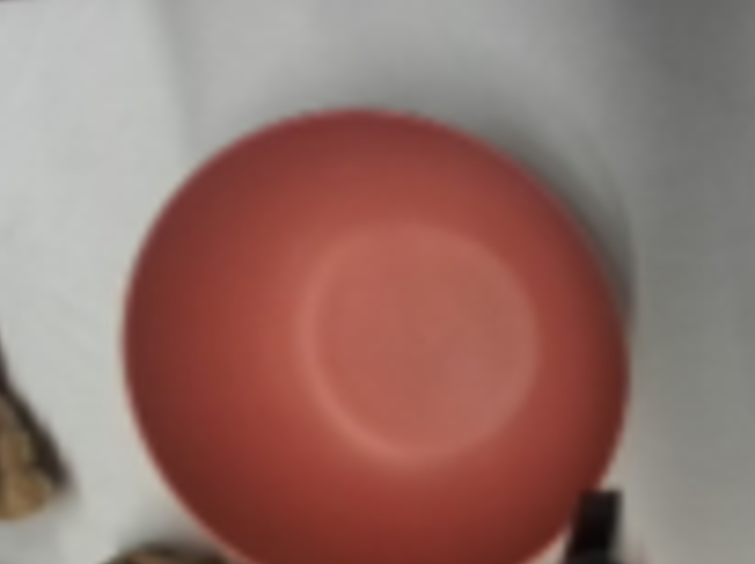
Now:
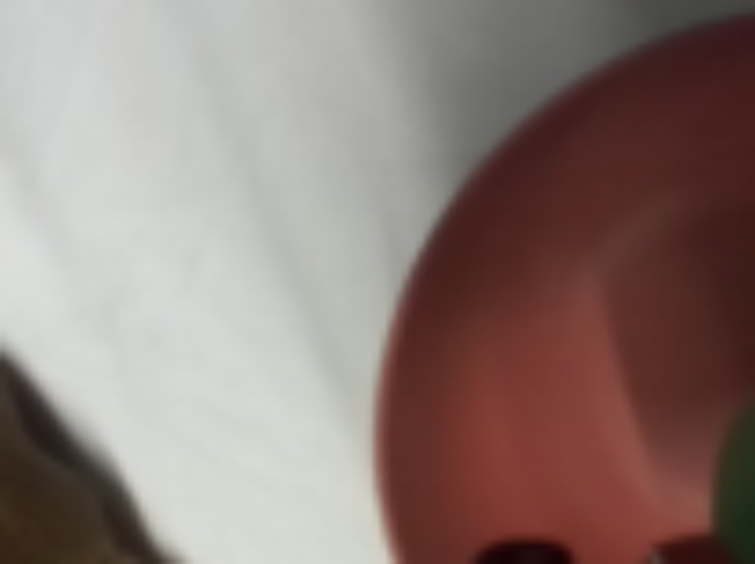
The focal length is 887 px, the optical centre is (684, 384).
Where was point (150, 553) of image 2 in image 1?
[4, 388]
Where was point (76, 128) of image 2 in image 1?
[12, 115]
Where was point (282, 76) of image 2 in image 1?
[140, 104]
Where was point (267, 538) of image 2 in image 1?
[83, 392]
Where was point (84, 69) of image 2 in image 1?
[23, 82]
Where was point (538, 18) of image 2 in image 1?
[298, 94]
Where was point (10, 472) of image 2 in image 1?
out of view
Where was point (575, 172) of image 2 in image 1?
[280, 181]
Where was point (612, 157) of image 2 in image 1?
[307, 177]
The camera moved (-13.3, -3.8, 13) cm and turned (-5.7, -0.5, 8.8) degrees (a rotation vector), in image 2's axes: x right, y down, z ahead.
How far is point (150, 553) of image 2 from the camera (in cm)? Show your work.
In image 1: (4, 388)
Lens distortion: small
With the camera's turn undone = (4, 388) rotated by (5.7, 0.5, -8.8) degrees = (19, 403)
Disparity in y = 403 - 553 = -150 px
Pixels from centre = 403 - 384 = 19 px
Depth = (focal length * move down - pixels from centre * move ahead) / disparity = (887 * (-3.8) - 19 * 13) / (-150) = (-3370.6 - 247) / (-150) = -3617.6 / (-150) = 24.1 cm
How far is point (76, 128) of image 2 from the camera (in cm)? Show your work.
In image 1: (12, 115)
Lens distortion: small
With the camera's turn undone = (12, 115) rotated by (5.7, 0.5, -8.8) degrees = (-36, 128)
Disparity in x = -36 - 76 = -112 px
Pixels from centre = -36 - 684 = -720 px
Depth = (focal length * move right - pixels from centre * move ahead) / disparity = (887 * (-13.3) - (-720) * 13) / (-112) = (-11797.1 - (-9360)) / (-112) = -2437.1 / (-112) = 21.8 cm
